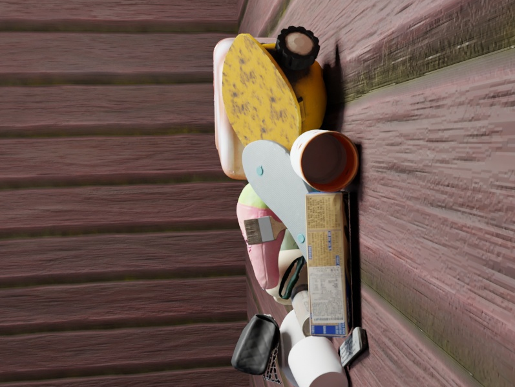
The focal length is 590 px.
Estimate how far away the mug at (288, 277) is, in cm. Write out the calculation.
Opposite edges: (287, 250), (287, 305)
Actual size ≈ 11.1 cm
Size in pixels = 305 - 250 = 55 px
Distance = focal length * actual size / size in pixels = 590 * 11.1 / 55 = 119.1 cm
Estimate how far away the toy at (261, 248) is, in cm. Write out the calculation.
Opposite edges: (245, 185), (277, 286)
Actual size ≈ 19.9 cm
Size in pixels = sqrt((277 - 245)^2 + (286 - 185)^2) = 106 px
Distance = focal length * actual size / size in pixels = 590 * 19.9 / 106 = 110.8 cm
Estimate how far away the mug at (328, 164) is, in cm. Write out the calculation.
Opposite edges: (290, 160), (358, 160)
Actual size ≈ 9.7 cm
Size in pixels = 358 - 290 = 68 px
Distance = focal length * actual size / size in pixels = 590 * 9.7 / 68 = 84.2 cm
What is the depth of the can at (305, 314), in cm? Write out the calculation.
Opposite edges: (297, 285), (309, 336)
Actual size ≈ 9.6 cm
Size in pixels = sqrt((309 - 297)^2 + (336 - 285)^2) = 52 px
Distance = focal length * actual size / size in pixels = 590 * 9.6 / 52 = 108.9 cm
